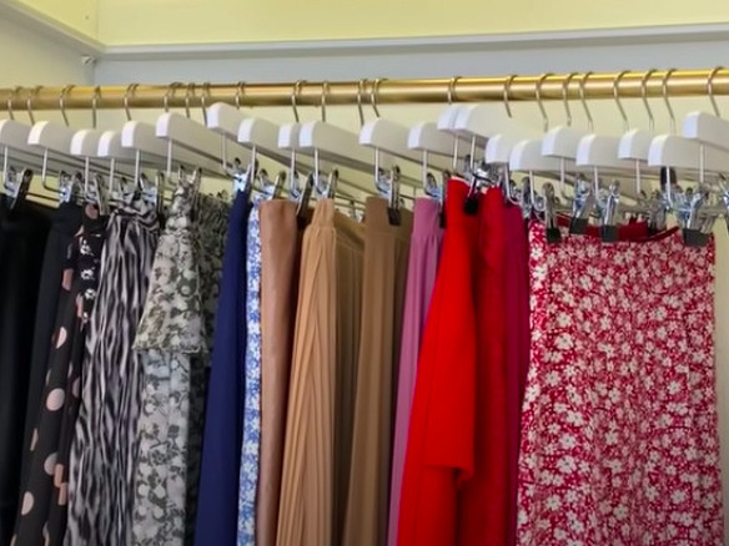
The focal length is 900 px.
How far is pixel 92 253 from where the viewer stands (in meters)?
1.15

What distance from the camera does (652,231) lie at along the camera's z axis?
1228mm

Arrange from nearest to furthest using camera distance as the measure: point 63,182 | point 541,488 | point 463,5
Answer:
point 541,488
point 63,182
point 463,5

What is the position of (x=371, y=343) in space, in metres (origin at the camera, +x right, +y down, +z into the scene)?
(0.01, 0.08, 1.08)

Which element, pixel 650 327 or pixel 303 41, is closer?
pixel 650 327

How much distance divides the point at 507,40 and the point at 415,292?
2.41 ft

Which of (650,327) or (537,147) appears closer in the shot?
(537,147)

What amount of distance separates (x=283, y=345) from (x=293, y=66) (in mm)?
902

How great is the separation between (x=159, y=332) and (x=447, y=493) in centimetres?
39

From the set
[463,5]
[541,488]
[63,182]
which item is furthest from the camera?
[463,5]

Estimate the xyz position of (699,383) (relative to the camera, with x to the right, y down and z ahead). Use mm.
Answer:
(475, 157, 1282)

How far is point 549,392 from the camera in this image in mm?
1004

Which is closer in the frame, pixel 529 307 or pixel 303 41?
pixel 529 307

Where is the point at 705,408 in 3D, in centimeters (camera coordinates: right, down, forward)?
(48, 19, 128)

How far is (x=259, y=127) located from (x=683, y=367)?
672mm

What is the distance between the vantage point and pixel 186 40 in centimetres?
189

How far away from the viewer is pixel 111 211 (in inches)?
46.9

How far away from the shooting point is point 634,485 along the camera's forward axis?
47.5 inches

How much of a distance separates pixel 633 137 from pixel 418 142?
0.25 meters

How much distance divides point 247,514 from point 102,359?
27cm

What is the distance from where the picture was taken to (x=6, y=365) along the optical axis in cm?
121

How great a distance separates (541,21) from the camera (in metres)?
1.71

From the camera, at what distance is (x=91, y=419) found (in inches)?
44.1
